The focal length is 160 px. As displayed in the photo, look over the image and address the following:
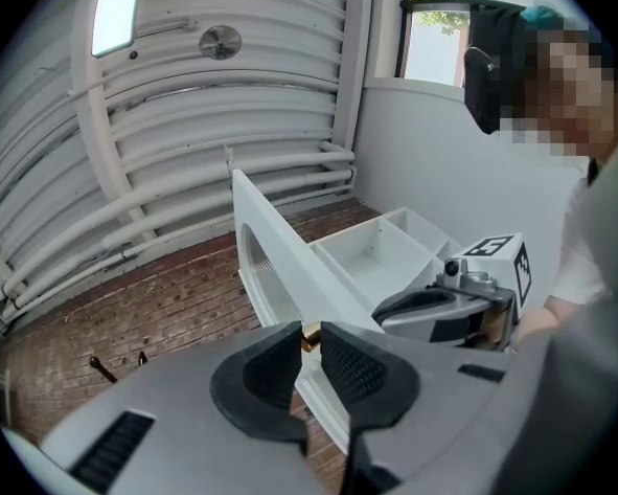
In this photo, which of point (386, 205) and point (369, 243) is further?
point (386, 205)

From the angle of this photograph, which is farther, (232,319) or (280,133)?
(280,133)

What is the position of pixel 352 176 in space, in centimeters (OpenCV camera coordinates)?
(40.4, -65.4, 135.1)

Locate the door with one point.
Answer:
(278, 275)

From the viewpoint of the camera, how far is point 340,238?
2.212ft

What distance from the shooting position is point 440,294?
0.465ft

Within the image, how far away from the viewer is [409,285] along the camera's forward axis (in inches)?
19.67

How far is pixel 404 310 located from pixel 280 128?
1492 mm

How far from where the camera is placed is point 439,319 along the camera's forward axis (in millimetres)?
94

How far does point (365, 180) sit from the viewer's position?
4.714 feet

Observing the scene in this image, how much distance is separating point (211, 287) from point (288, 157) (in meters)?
0.91

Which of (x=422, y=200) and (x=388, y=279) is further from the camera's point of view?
(x=422, y=200)

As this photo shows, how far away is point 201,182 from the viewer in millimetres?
745

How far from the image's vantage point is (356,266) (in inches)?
33.23

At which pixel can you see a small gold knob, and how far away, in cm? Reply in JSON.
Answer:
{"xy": [310, 340], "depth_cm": 10.9}

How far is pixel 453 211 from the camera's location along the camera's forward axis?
86.7cm

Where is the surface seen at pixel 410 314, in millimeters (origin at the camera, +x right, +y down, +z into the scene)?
(80, 53, 107)

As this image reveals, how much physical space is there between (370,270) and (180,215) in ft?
3.72

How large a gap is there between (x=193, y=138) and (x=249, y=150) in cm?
44.0
